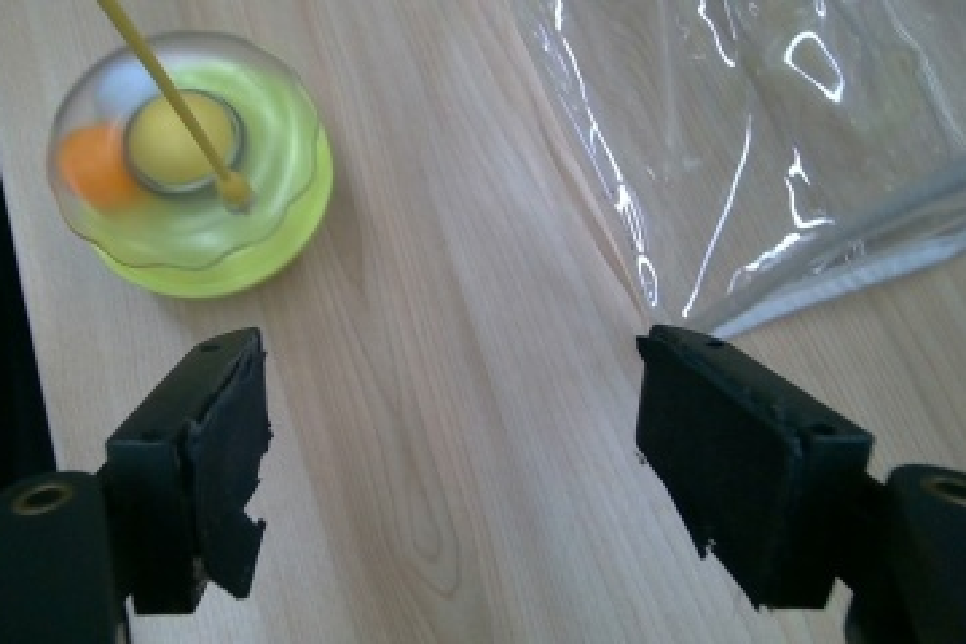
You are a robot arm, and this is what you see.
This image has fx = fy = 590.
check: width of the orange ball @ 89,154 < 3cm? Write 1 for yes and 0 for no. 1
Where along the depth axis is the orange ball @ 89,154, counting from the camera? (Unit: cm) roughly 18cm
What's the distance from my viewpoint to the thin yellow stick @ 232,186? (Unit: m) roughly 0.17m
